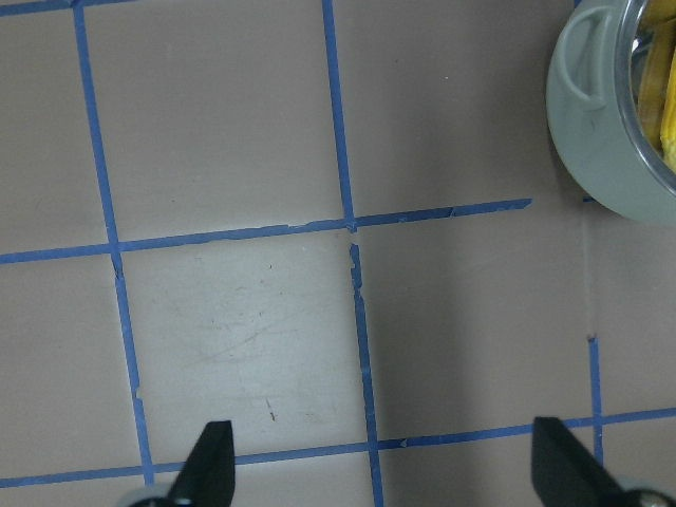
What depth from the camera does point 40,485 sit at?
1.689 feet

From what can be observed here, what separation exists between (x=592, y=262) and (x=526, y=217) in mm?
83

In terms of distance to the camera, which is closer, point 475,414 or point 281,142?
point 281,142

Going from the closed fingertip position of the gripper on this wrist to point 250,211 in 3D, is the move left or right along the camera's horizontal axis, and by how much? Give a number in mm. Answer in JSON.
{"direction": "left", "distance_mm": 102}

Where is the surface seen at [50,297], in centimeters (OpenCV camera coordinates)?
(-29.3, 4.2, 49.4)

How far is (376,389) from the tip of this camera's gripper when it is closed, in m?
0.360

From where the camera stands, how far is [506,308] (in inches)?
19.78

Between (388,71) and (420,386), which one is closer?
(388,71)

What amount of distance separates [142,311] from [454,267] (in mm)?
320

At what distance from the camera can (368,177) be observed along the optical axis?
0.486 m

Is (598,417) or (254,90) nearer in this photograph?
(254,90)

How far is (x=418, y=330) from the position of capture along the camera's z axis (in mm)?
504

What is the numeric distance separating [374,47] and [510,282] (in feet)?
0.885

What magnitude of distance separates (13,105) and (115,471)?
0.384m

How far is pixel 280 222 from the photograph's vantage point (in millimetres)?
489

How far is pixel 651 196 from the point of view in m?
0.383

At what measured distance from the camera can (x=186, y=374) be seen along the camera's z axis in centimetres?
50.4

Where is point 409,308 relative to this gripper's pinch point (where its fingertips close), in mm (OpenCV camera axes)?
(58, -3, 341)

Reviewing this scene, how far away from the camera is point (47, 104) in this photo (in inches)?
18.61

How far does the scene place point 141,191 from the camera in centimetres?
48.3

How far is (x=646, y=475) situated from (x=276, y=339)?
42.5 cm

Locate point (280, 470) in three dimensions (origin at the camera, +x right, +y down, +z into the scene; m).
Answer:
(-0.064, 0.227, 0.517)

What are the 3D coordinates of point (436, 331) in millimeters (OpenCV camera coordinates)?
(99, 78, 504)

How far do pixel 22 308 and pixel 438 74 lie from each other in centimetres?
47.6

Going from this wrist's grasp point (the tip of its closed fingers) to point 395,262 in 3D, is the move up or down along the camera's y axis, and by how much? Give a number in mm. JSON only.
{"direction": "up", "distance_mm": 50}
